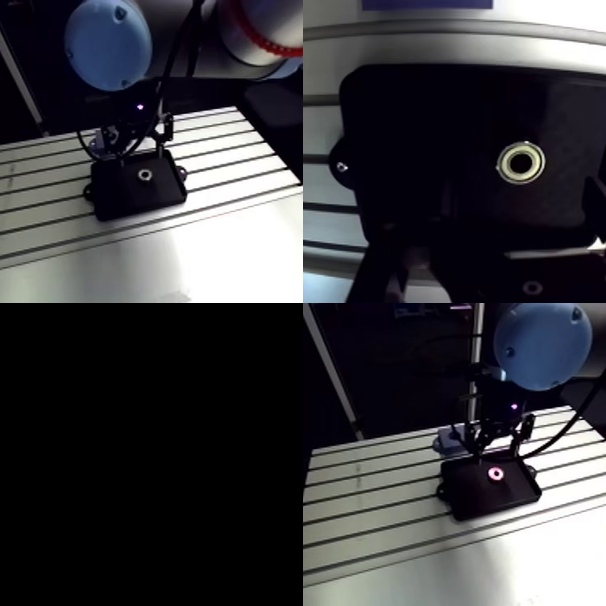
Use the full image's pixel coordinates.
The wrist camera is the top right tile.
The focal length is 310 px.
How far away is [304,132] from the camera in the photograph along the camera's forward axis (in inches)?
8.87

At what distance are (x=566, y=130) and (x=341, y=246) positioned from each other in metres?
0.234

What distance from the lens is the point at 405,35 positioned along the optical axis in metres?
0.191

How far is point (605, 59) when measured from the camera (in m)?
0.190

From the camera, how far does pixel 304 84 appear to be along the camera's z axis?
20.7 cm

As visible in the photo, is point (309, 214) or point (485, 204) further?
point (309, 214)

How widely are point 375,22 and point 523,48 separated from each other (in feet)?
0.326

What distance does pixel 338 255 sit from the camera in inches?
11.37

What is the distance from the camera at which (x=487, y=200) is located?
0.236 metres

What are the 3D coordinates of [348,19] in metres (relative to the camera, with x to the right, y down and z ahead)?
(-0.071, -0.088, 0.185)

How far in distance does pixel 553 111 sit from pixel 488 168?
2.43 inches

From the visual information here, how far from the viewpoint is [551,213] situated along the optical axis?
0.241m

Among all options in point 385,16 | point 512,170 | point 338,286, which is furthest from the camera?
point 338,286

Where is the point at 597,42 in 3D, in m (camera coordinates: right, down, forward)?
(0.099, -0.076, 0.189)

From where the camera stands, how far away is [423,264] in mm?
129

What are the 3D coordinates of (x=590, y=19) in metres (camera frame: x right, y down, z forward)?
(0.089, -0.088, 0.177)

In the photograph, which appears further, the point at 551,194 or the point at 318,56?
the point at 551,194

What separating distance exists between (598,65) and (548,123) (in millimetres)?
55

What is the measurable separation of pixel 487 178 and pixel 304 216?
0.584ft

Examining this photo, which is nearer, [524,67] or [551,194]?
[524,67]

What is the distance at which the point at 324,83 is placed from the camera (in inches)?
8.12

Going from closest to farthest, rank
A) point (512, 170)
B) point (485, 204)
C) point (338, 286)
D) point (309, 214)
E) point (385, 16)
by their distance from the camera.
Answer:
point (385, 16) < point (512, 170) < point (485, 204) < point (309, 214) < point (338, 286)

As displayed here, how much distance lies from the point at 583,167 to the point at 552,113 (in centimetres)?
5.2
